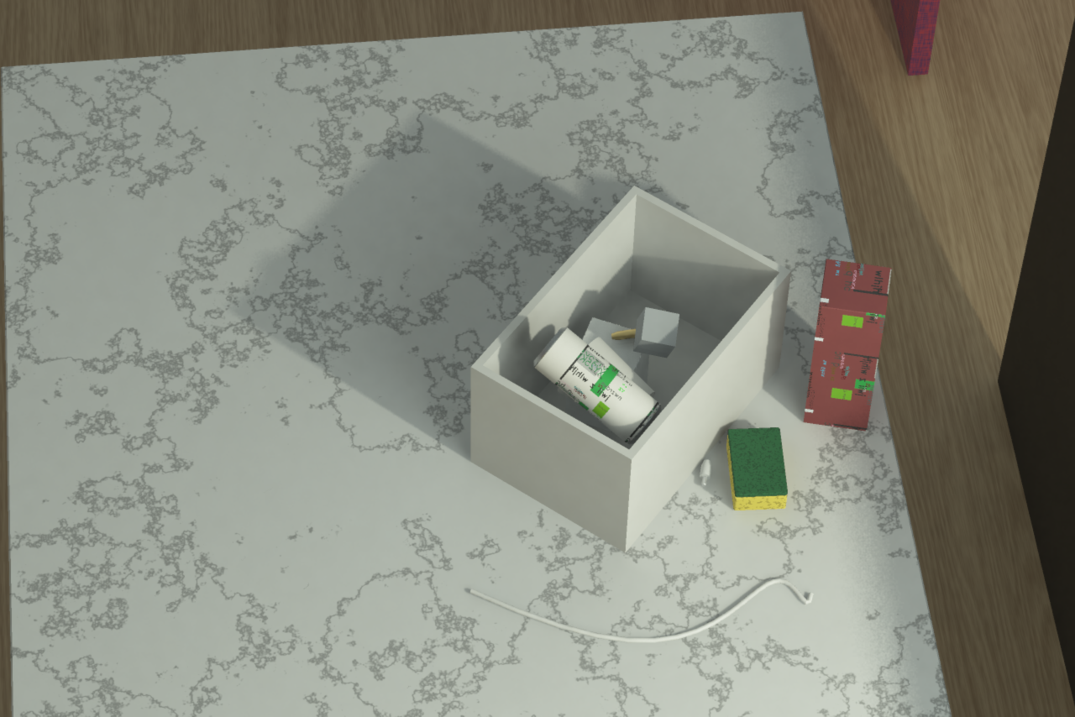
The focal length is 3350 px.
In the real scene, the plug at pixel (705, 472) and the box at pixel (846, 344) are separated by 21 cm, point to point.
The vector from the block at pixel (656, 332) to the can at pixel (597, 385) has a length of 13 cm.
Measured from the camera, the block at pixel (656, 332) is 352 cm away.
Between the spot at pixel (25, 88) and the spot at pixel (632, 528), the distance is 94 cm.
Measured from the camera, the plug at pixel (705, 472) is 357 cm away.
From the lens, the box at pixel (846, 344) is about 350 cm away.
The image puts the spot at pixel (305, 452) at a depth of 359 cm.
The can at pixel (597, 385) has a depth from the camera of 342 cm.
